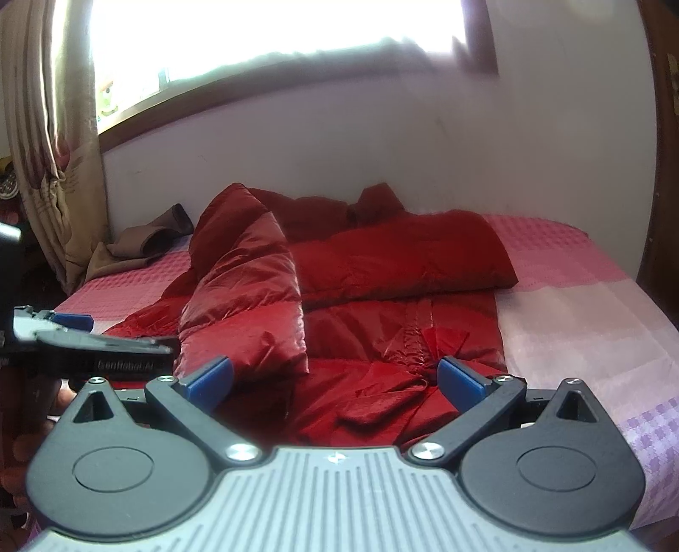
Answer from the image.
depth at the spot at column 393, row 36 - 46 cm
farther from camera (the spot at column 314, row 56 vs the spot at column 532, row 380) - The spot at column 314, row 56
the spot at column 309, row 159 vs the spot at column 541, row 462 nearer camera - The spot at column 541, row 462
